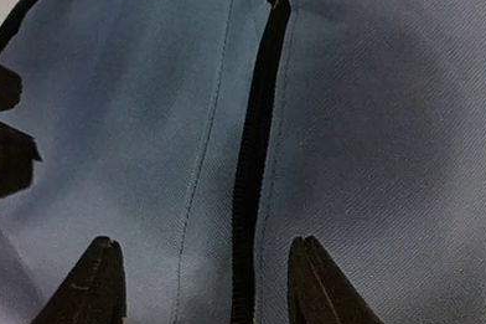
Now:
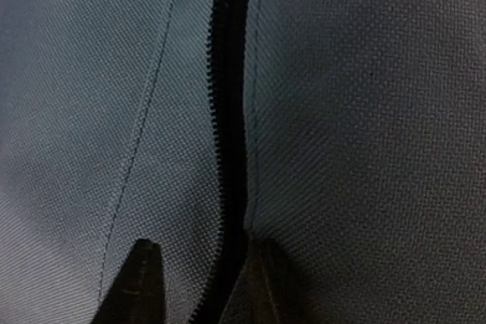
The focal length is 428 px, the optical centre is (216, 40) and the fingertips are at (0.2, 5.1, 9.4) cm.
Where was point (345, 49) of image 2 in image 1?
[350, 74]
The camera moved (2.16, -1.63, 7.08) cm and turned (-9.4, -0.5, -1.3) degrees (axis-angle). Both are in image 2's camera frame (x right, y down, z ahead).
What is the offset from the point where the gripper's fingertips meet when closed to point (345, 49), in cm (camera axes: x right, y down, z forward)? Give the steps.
Same point in image 1: (350, 74)
Lens distortion: small
With the camera's turn undone = (350, 74) rotated by (9.4, 0.5, 1.3) degrees = (354, 7)
Disparity in y = 7 - 49 = -42 px
Pixels from centre = 7 - 40 = -33 px
Depth = (focal length * move down - pixels from centre * move ahead) / disparity = (428 * (-1.63) - (-33) * 7.08) / (-42) = (-697.64 - (-233.64)) / (-42) = -464 / (-42) = 11.0 cm
Right of the camera = (x - centre x) * depth / focal length = (345 - 216) * 11.0 / 428 = 3.3 cm
Down from the camera = (y - centre y) * depth / focal length = (49 - 40) * 11.0 / 428 = 0.2 cm
Offset = (right, down, depth) - fingertips = (3.3, 0.2, 11.0) - (0.2, 5.1, 9.4) = (3.1, -4.9, 1.6) cm
Between the fingers? no
